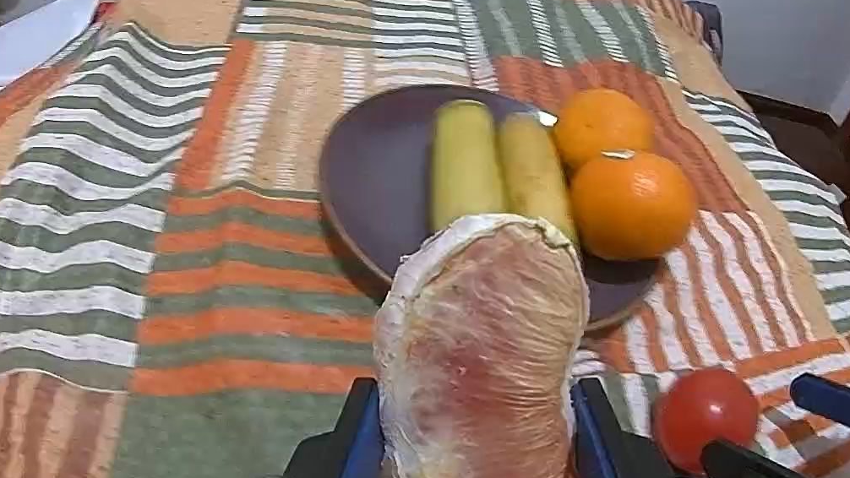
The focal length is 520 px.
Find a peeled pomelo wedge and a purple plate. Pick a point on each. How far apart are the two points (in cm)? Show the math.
Peeled pomelo wedge: at (481, 323), depth ≈ 10.0 cm
Purple plate: at (378, 149), depth ≈ 28.2 cm
Difference across the image ≈ 9.4 cm
Depth difference = 28.2 - 10.0 = 18.2 cm
Distance = √(difference across the image² + depth difference²) = √(9.4² + 18.2²) = 20.5 cm
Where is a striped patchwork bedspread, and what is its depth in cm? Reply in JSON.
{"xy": [106, 301], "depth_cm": 19.2}
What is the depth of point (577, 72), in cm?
41.7
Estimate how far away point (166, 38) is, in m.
0.329
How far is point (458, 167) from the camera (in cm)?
25.4
